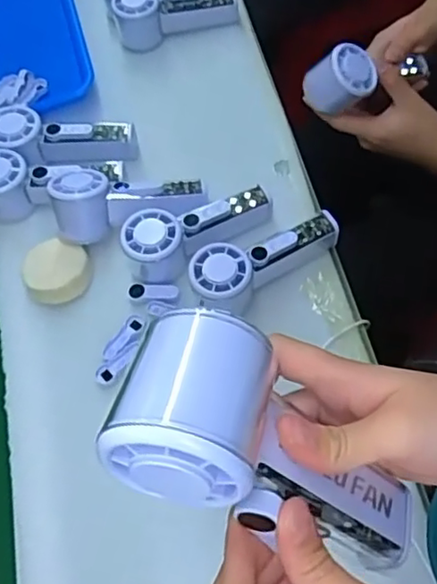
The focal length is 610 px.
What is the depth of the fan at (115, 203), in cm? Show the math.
Endpoints: (47, 183), (206, 201)
Actual span ≈ 16.3 cm
Apparent span = √((206 - 47)² + (201 - 183)²) = 160 px
Distance = focal length · actual span / apparent span = 610 · 16.3 / 160 = 62.1 cm
